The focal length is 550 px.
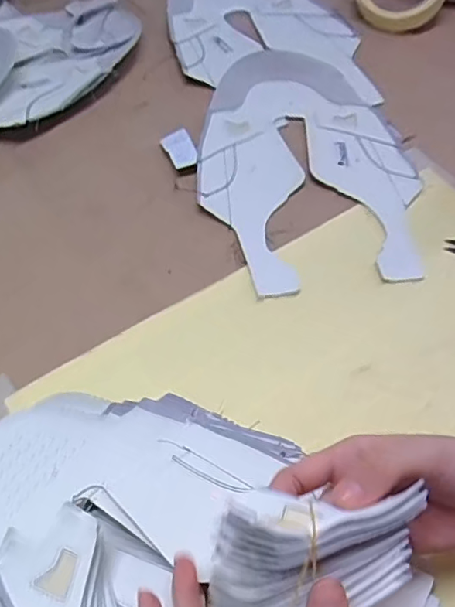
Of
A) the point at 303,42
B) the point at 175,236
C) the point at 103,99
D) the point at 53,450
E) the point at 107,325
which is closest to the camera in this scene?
the point at 53,450

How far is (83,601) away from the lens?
0.26 m

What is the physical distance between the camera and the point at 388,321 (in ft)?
1.46

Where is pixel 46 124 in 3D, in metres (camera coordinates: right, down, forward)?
(-0.169, -0.156, 0.553)

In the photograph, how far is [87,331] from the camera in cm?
42.7

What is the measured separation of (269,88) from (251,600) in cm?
52.8

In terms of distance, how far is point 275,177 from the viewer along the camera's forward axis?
538mm

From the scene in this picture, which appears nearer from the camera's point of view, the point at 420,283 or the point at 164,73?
the point at 420,283

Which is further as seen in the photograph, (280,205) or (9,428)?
(280,205)

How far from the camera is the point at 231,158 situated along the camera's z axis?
0.55 metres

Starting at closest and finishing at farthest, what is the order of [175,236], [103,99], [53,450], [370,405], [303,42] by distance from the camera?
[53,450] < [370,405] < [175,236] < [103,99] < [303,42]

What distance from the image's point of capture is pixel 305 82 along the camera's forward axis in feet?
2.04

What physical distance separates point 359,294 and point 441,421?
0.12 metres

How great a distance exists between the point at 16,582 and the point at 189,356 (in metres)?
0.20

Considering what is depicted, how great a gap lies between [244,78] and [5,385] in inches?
15.41

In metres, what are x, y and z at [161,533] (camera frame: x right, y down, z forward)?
(-0.040, 0.138, 0.305)

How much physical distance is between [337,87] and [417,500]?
473 millimetres

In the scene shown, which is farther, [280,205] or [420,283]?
[280,205]

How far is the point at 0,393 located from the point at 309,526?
26.7 centimetres

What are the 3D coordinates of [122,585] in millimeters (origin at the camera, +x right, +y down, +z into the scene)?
(-60, 161, 284)

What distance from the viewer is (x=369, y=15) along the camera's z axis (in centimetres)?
69.5

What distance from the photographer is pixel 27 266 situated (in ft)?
1.52

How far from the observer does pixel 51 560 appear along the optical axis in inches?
10.50
